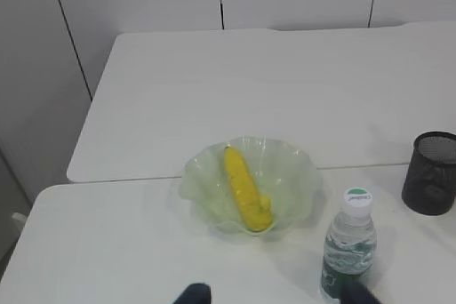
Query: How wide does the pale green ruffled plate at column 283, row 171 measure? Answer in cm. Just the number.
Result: 20.8
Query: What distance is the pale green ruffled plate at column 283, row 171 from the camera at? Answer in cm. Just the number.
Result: 73.5
